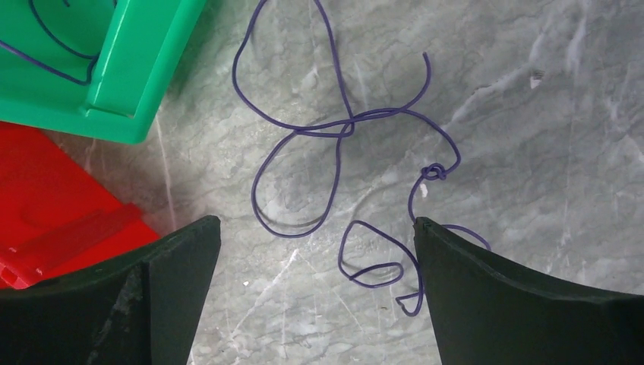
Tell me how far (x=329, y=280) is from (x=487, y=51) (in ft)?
0.499

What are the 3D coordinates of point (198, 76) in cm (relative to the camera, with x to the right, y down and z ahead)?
(-7.2, -5.8, 18.1)

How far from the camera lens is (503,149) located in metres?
0.163

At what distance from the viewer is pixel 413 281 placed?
0.637 ft

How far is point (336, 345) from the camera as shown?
8.62 inches

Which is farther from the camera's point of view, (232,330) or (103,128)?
(232,330)

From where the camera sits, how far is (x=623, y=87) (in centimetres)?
14.5

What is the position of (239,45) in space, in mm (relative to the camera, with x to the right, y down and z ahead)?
(-46, -71, 172)

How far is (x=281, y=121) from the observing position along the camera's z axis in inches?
7.09

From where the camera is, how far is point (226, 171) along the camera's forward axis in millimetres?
196

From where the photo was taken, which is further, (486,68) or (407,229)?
(407,229)

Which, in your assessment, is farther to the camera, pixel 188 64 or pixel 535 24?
pixel 188 64

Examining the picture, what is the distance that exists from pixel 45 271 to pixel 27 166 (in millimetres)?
76

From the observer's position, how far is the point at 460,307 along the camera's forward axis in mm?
96

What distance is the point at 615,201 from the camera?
16.0 cm

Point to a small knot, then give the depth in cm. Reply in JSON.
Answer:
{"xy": [434, 172], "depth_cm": 17.1}

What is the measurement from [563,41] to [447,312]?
12.9 centimetres

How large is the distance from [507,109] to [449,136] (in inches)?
1.13
